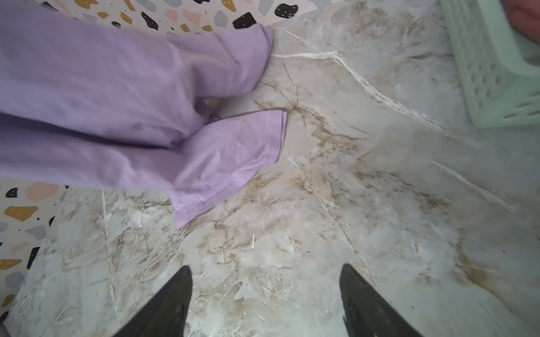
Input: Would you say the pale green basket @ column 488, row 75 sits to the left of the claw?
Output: no
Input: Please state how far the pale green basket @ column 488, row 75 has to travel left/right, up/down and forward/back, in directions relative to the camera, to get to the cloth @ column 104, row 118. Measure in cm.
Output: left by 36.6, then down by 2.4, then forward by 4.4
